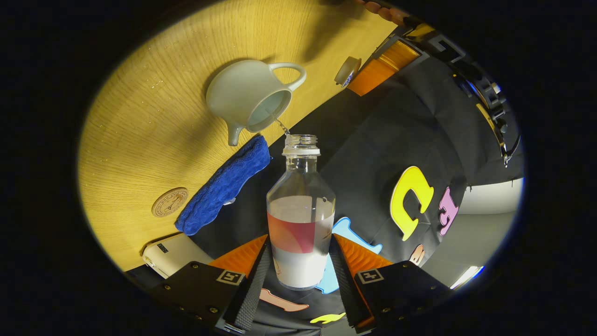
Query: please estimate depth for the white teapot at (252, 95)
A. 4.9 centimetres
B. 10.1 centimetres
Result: B.
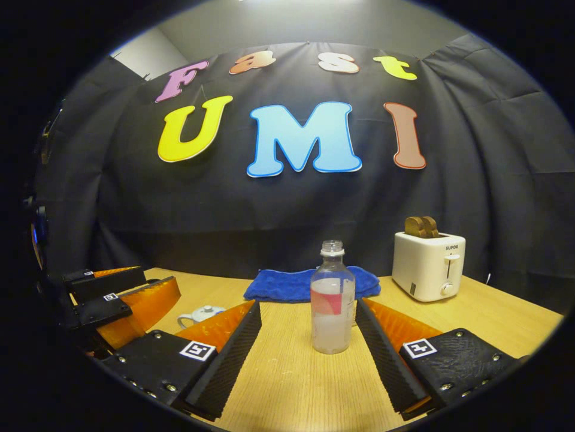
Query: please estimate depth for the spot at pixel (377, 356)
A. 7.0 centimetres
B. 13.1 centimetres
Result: A.
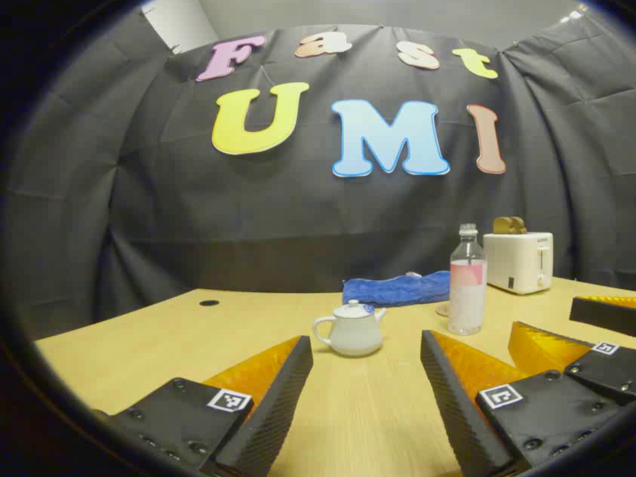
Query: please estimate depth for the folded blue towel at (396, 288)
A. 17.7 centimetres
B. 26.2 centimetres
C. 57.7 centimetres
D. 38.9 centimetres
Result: C.
